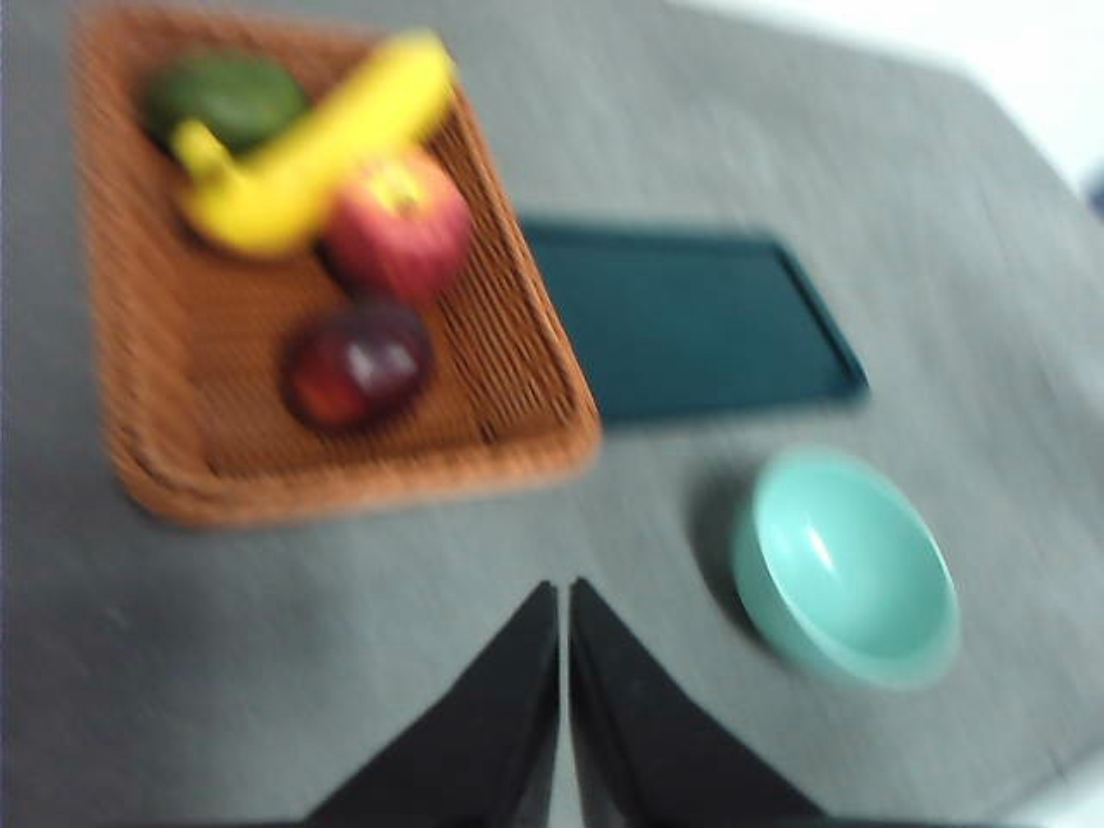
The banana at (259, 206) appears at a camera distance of 353 millimeters.
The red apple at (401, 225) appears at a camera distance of 366 millimeters.
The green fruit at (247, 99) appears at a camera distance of 389 millimeters.
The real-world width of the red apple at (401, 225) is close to 66 millimeters.
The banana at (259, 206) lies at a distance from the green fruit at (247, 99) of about 74 millimeters.
